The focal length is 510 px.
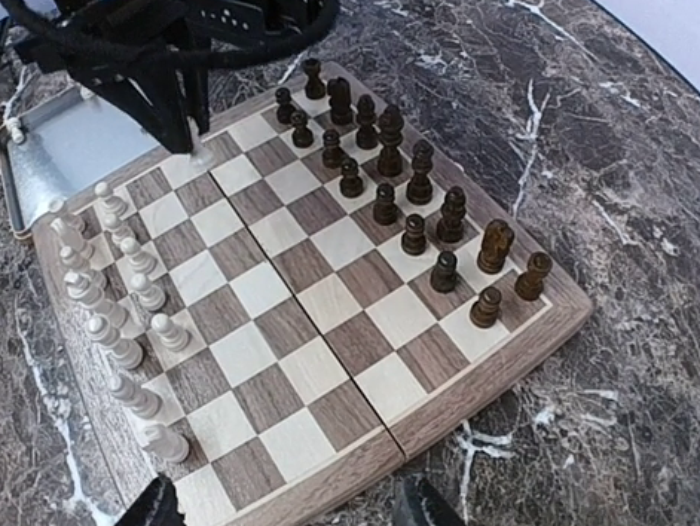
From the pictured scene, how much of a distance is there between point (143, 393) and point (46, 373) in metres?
0.108

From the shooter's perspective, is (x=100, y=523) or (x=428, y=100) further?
(x=428, y=100)

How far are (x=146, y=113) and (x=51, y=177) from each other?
217 millimetres

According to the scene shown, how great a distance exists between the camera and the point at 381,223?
319 mm

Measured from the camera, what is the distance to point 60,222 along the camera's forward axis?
29.1cm

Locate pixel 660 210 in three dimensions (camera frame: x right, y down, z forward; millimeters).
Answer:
(242, -38, 346)

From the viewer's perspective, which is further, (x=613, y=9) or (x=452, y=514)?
(x=613, y=9)

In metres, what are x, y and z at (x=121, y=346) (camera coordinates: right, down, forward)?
(-0.127, 0.048, 0.263)

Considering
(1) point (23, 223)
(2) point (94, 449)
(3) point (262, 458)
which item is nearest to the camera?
(3) point (262, 458)

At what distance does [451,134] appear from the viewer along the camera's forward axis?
15.48 inches

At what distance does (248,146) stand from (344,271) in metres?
0.129

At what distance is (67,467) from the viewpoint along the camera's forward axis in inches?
10.54

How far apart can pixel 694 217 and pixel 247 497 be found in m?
0.372

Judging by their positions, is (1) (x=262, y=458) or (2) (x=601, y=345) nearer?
(1) (x=262, y=458)

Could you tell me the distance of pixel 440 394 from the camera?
263 millimetres

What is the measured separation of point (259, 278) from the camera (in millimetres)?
304

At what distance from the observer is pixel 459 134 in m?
0.392

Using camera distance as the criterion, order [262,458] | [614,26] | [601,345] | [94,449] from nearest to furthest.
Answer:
[262,458] → [94,449] → [601,345] → [614,26]

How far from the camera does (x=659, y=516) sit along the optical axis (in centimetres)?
23.8

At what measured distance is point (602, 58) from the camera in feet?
1.447

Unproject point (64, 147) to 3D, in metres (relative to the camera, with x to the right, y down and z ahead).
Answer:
(-0.265, -0.107, 0.415)

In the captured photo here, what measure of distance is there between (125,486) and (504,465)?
0.209m

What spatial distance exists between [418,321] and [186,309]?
5.40 inches
